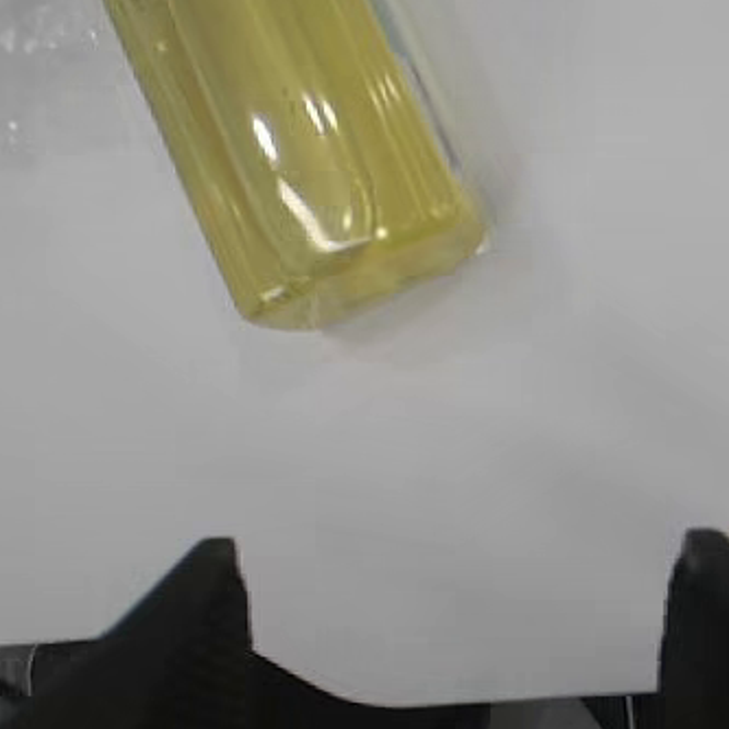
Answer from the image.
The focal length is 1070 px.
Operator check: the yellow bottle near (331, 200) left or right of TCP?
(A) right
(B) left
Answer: (B)
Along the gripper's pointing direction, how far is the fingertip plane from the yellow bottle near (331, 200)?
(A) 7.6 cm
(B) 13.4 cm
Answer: (B)
